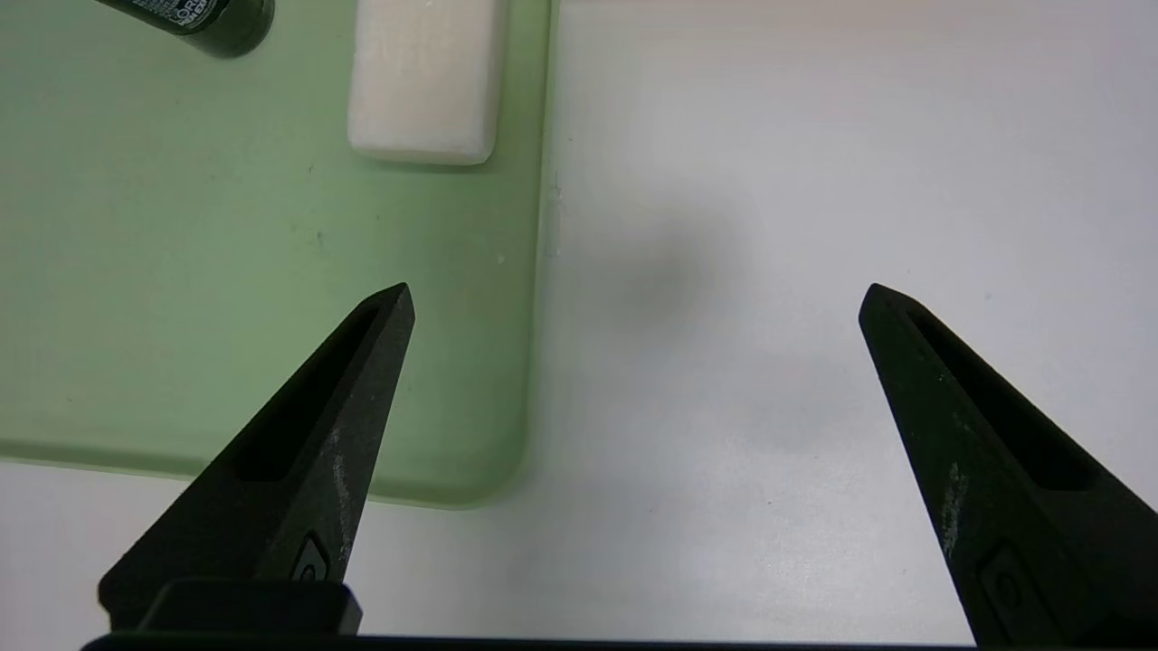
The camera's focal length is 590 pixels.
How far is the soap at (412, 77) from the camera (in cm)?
23.9
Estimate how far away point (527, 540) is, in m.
0.255
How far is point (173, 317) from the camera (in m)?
0.278
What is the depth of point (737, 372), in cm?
24.7
